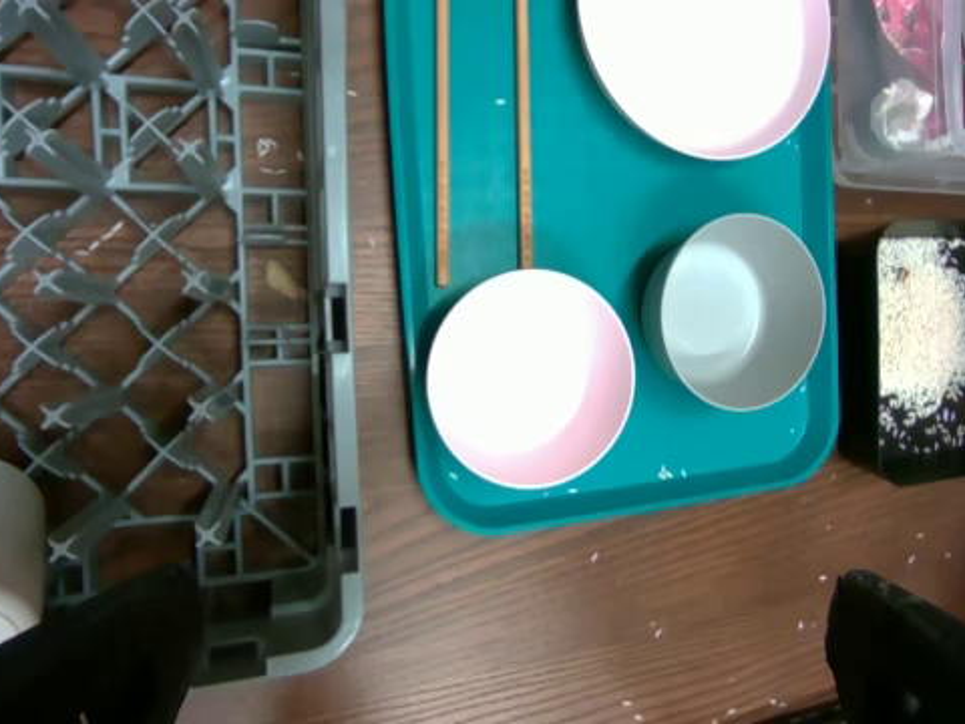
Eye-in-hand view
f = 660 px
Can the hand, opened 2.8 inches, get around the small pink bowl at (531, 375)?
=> no
